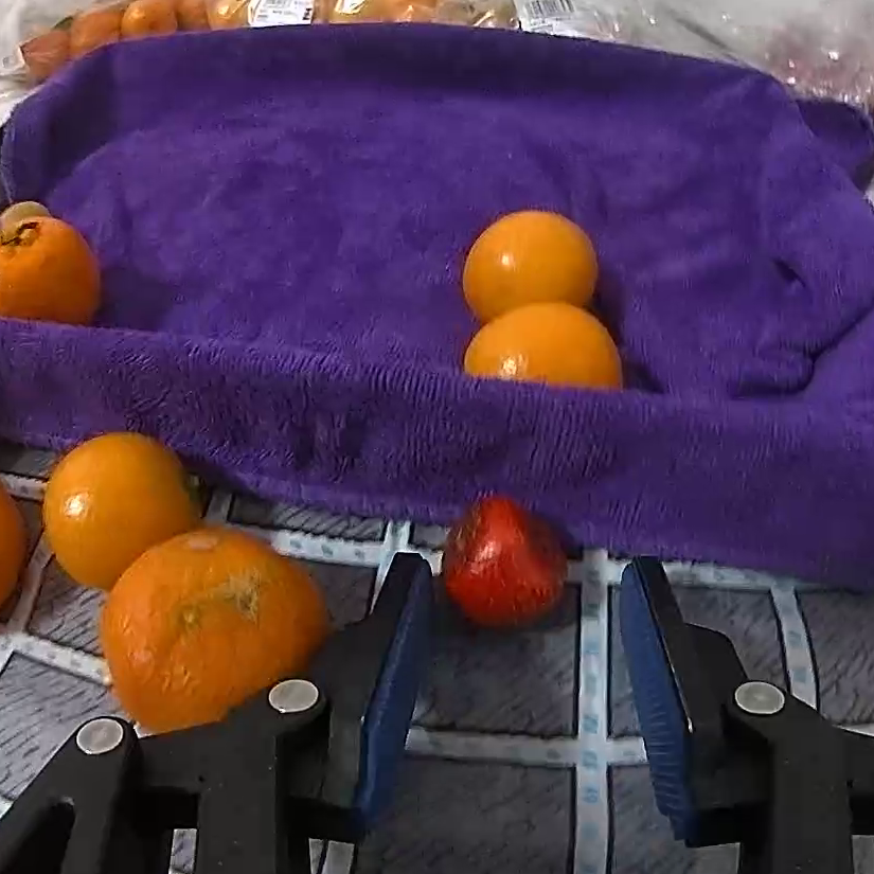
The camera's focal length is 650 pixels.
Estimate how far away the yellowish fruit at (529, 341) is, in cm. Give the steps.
Real size: about 2.9 cm
Edges: (474, 338), (616, 347)
Size in the image = sqrt((616 - 474)^2 + (347 - 338)^2) = 142 px
Depth = focal length * real size / size in the image = 650 * 2.9 / 142 = 13.3 cm
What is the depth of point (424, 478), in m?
0.125
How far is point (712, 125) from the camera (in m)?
0.235
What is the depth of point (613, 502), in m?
0.124
